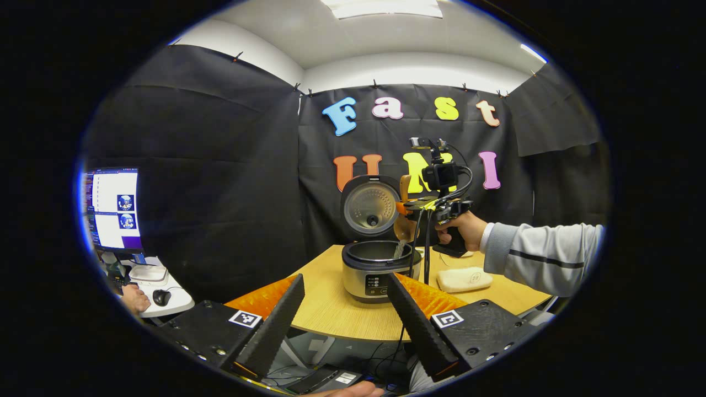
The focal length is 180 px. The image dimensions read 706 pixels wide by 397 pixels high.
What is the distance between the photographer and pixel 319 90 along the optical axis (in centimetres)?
119.1

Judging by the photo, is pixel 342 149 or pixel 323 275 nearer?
pixel 323 275

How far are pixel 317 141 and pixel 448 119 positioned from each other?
3.084 feet

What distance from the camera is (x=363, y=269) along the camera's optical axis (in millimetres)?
391

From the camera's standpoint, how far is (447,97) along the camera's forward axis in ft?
3.17

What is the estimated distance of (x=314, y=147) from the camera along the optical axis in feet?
3.71

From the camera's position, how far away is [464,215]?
11.08 inches

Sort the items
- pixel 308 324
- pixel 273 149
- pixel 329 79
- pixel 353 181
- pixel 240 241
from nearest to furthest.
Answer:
pixel 308 324
pixel 353 181
pixel 240 241
pixel 273 149
pixel 329 79

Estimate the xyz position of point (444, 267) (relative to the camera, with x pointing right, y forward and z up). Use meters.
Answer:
(0.371, 0.584, -0.303)

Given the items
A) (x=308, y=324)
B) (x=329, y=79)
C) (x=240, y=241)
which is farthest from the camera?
(x=329, y=79)

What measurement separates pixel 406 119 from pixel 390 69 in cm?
68.7

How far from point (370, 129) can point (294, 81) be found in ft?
3.95

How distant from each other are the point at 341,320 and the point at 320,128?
1.25 meters

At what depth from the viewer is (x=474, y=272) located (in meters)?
0.42

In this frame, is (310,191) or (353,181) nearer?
(353,181)

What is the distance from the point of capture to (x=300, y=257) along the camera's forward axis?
107.3cm

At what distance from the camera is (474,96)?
34.32 inches

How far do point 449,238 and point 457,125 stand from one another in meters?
1.09

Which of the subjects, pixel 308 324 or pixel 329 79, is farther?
pixel 329 79

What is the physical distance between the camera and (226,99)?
60.0cm

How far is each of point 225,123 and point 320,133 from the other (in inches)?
26.20

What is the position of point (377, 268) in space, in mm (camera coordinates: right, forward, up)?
(62, 386, -183)

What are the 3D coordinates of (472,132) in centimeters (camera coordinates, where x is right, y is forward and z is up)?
(82.1, 90.1, 51.9)
